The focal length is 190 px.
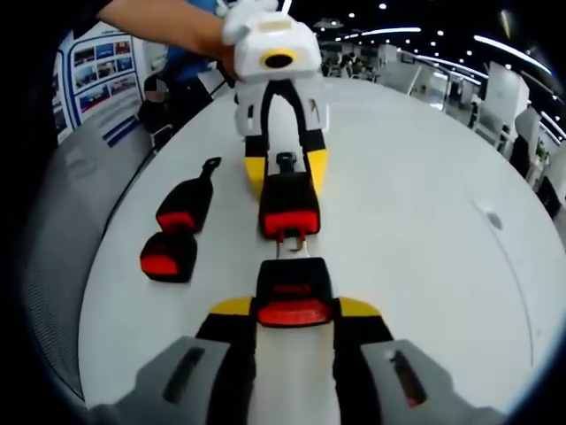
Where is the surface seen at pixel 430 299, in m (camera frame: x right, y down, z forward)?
(0.118, 0.070, 0.112)

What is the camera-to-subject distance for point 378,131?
1.091 feet

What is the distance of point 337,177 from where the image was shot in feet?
0.736

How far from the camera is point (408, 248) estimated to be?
0.148 meters

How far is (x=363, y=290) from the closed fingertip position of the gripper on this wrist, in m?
0.053

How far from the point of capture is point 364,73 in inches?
154.12

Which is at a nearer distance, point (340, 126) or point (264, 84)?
point (264, 84)

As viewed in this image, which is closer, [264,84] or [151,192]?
[264,84]

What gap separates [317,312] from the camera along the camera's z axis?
9.8cm

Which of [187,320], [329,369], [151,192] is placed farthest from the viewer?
[151,192]

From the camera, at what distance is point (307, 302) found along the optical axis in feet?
0.332

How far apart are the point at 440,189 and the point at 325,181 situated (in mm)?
176

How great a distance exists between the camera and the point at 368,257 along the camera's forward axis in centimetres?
14.8

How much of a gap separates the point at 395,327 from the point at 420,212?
135mm

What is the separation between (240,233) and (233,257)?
27 mm

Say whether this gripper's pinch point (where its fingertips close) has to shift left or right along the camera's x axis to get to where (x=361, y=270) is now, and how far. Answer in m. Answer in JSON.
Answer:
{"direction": "right", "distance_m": 0.054}

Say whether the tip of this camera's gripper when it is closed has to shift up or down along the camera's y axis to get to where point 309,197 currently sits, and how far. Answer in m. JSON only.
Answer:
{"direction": "up", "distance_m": 0.077}

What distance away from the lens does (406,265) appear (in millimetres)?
138

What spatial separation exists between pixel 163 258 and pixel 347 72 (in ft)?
20.102

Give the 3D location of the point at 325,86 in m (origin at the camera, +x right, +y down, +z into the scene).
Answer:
(0.181, -0.656, 0.765)

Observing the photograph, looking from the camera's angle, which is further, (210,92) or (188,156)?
(210,92)

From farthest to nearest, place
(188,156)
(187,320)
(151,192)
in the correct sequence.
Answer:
(188,156), (151,192), (187,320)

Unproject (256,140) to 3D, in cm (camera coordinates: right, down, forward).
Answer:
(-3.4, -7.5, 17.1)

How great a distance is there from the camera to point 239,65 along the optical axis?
110 millimetres

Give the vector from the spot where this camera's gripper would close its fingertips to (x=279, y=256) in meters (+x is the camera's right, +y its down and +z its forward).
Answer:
(-0.013, -0.028, 0.027)

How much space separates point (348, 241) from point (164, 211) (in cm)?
18.2

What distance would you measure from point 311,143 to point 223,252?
0.437 ft
